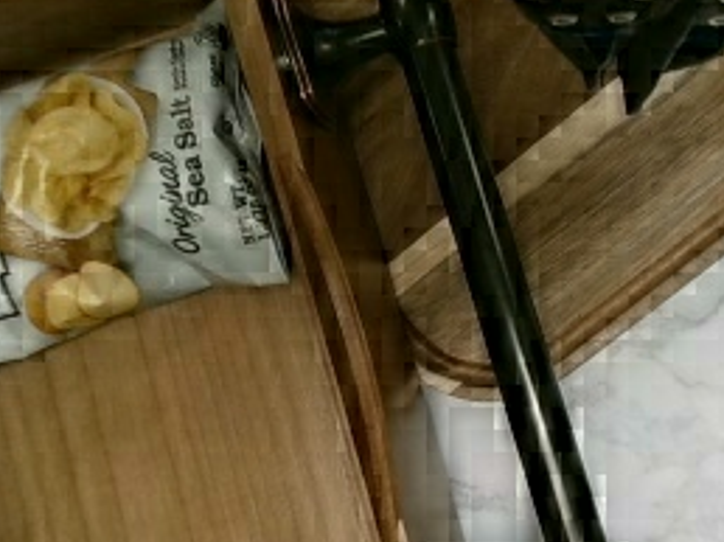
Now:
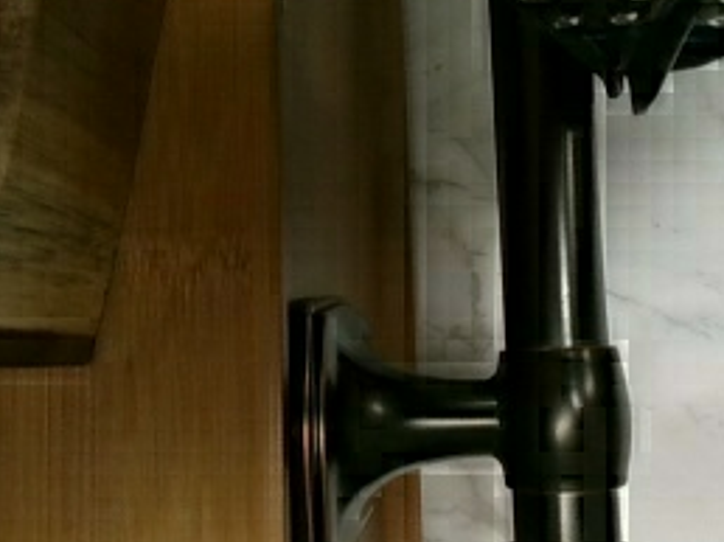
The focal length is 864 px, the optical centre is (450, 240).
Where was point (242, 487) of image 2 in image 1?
out of view
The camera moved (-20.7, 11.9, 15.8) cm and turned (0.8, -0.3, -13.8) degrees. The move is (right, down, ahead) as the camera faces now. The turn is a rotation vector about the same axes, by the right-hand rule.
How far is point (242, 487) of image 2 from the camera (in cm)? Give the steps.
Same point in image 1: out of view, so can't triangulate
Depth by eye ≈ 14.3 cm
